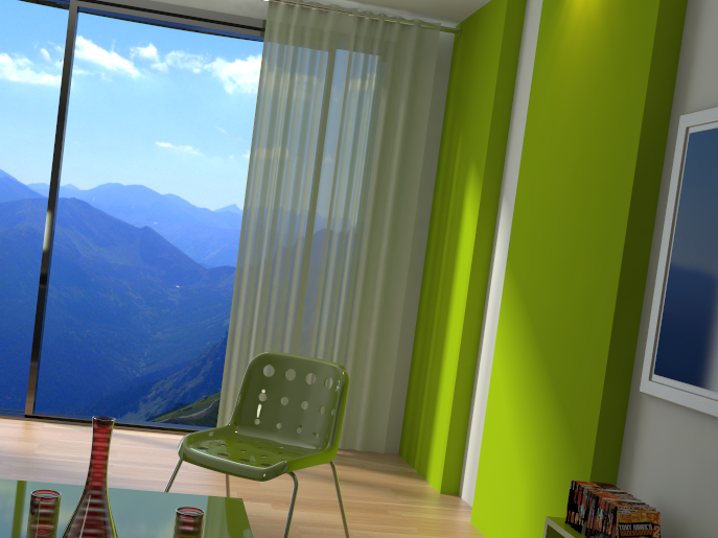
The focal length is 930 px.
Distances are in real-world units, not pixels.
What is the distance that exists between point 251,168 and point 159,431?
1641mm

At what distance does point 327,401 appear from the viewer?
3513mm

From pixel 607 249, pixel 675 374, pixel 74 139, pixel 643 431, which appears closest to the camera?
pixel 675 374

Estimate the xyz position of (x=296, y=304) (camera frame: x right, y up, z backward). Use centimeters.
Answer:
(-37, -21, -540)

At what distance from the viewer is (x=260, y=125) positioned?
5.38 meters

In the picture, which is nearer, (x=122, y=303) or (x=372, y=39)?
(x=372, y=39)

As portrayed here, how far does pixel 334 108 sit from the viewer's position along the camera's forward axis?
17.8 feet

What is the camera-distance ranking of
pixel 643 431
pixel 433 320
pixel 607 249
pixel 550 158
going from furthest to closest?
pixel 433 320 → pixel 550 158 → pixel 607 249 → pixel 643 431

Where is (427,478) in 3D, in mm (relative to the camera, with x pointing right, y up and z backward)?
(379, -1156, -5075)

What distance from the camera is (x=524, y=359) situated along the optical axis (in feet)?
13.1

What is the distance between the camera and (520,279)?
4141 mm

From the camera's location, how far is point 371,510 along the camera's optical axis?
4.33 metres

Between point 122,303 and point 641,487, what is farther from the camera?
point 122,303

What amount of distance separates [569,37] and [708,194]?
4.27 ft

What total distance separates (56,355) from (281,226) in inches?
267

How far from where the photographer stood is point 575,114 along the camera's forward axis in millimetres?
3811

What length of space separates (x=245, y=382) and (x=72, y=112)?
8.40 meters

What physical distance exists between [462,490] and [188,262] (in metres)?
7.30

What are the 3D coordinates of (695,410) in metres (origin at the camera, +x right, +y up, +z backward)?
(1.02, -0.43, -2.83)

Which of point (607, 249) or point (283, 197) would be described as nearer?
point (607, 249)

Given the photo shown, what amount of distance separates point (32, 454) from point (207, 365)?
7.07m

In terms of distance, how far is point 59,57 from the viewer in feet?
36.3

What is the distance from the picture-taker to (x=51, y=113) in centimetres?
1106
